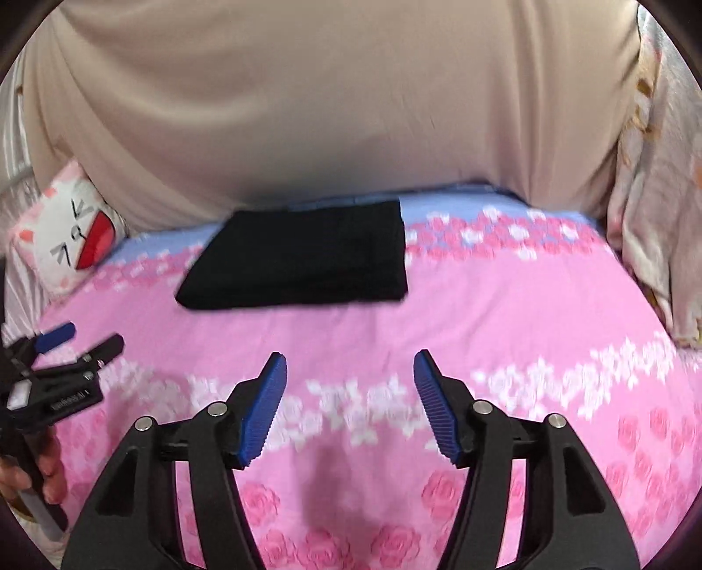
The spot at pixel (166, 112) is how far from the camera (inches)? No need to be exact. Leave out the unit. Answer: 12
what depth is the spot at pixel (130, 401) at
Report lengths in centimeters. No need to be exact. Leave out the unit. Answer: 22
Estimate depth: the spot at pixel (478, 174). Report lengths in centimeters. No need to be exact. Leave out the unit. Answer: 42
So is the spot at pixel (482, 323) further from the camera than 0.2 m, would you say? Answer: Yep
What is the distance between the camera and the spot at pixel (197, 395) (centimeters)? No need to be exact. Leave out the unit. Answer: 23
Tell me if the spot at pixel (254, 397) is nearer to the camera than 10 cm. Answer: Yep
